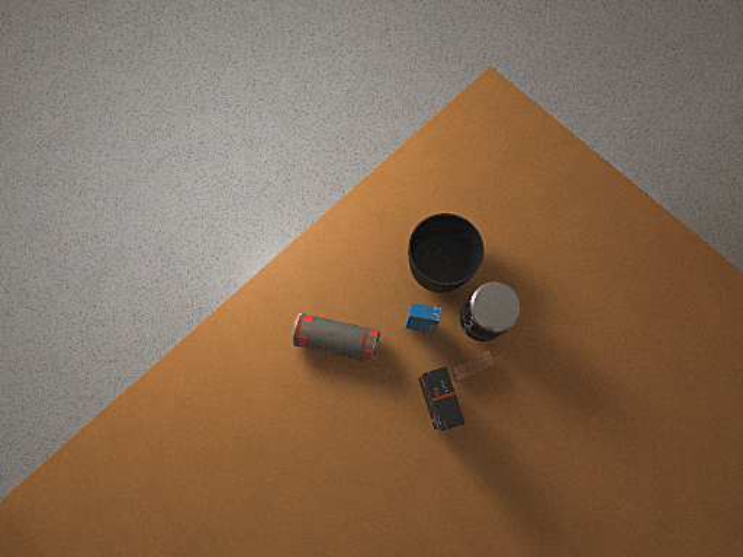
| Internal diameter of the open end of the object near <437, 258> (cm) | 11.1 |
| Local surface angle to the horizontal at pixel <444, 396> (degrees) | 0 |
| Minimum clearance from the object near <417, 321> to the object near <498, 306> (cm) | 4.2 |
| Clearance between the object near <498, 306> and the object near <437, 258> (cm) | 2.2 |
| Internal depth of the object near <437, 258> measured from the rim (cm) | 7.7 |
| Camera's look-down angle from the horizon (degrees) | 75 |
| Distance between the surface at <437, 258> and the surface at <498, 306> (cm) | 16.7 |
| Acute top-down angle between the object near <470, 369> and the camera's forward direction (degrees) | 68 |
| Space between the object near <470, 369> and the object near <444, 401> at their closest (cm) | 2.1 |
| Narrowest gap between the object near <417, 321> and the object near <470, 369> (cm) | 6.5 |
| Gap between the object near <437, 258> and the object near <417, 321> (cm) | 4.2 |
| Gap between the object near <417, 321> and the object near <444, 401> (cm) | 6.5 |
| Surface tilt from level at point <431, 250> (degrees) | 0 |
